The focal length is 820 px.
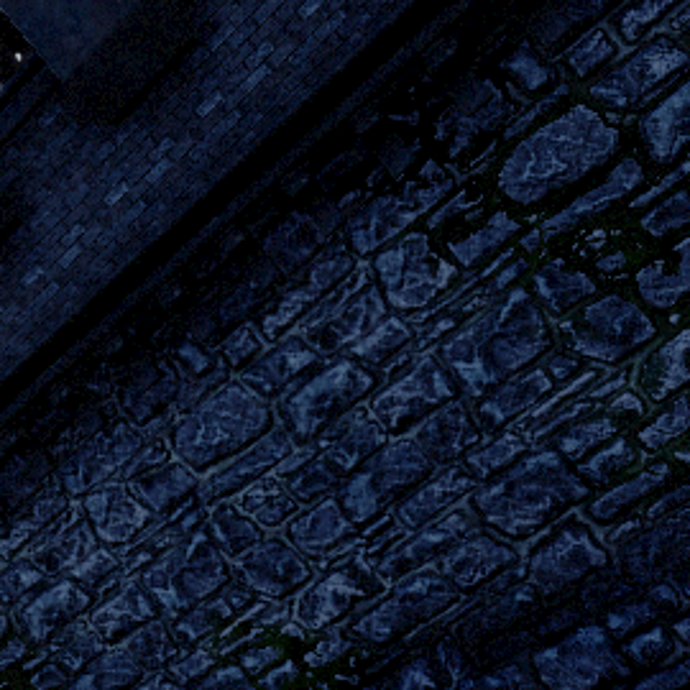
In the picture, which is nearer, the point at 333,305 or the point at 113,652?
the point at 333,305

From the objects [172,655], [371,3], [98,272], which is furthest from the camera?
[172,655]

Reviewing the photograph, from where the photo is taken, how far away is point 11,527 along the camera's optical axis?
1077 centimetres

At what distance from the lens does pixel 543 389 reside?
998cm

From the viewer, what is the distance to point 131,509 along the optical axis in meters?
10.6

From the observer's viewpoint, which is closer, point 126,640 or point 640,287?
point 640,287

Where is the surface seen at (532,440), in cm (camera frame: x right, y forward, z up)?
(209, 1010, -112)

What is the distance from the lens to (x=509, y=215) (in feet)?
31.5

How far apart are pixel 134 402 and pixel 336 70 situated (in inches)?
187

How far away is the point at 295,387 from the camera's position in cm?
1014

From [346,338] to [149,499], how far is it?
3393 mm

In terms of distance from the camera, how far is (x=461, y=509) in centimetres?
1033

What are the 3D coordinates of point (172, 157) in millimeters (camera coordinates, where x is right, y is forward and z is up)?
(-2017, 9154, 2150)

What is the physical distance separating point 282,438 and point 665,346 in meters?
4.44

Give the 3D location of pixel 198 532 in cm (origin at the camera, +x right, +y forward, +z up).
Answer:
(-199, 1060, -248)

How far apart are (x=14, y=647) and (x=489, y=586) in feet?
21.8

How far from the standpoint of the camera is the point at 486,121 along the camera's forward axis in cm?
941

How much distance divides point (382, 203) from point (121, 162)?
306 centimetres

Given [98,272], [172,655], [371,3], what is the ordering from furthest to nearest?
[172,655] > [98,272] > [371,3]

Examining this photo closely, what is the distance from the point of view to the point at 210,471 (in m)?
10.4

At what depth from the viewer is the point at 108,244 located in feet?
30.8

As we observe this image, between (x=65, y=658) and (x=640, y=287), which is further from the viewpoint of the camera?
(x=65, y=658)

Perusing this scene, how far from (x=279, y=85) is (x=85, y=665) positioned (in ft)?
27.1
